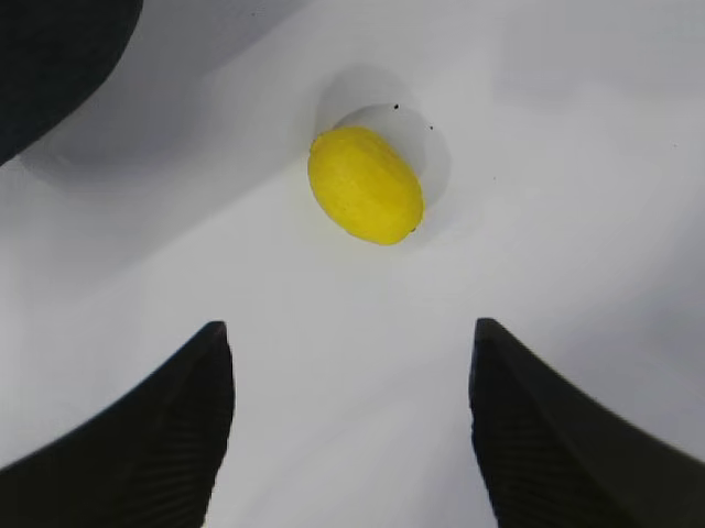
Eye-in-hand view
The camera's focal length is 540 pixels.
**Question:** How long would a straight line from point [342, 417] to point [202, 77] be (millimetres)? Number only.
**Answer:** 212

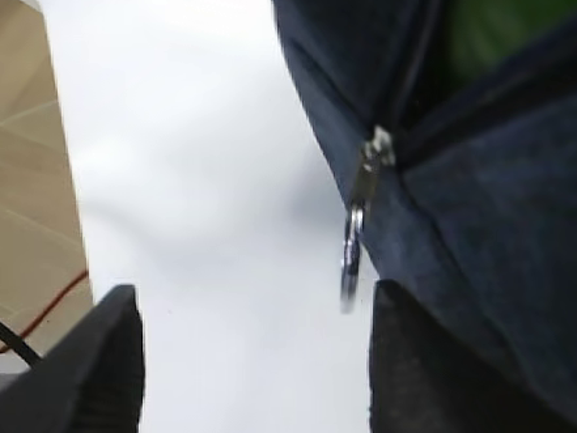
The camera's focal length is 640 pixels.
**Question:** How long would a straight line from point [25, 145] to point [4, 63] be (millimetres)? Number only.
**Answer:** 215

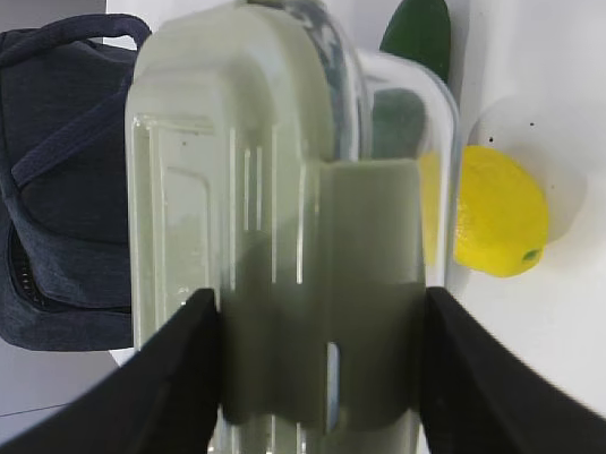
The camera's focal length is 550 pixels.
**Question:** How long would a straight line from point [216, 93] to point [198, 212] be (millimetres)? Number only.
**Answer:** 30

